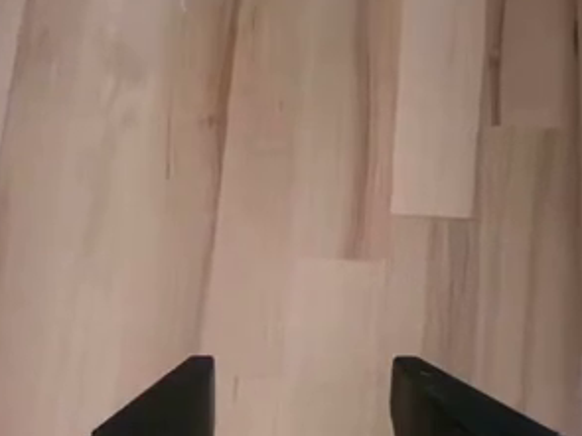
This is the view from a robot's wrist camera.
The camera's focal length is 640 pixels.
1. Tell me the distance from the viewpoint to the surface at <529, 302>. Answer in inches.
Maybe 12.7 in.
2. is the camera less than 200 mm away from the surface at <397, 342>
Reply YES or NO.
NO
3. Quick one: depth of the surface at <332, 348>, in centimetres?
I'd estimate 32.8 cm.
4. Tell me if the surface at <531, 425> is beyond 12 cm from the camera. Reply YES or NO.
NO
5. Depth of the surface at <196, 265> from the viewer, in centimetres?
The camera is 34.7 cm from the surface at <196, 265>.
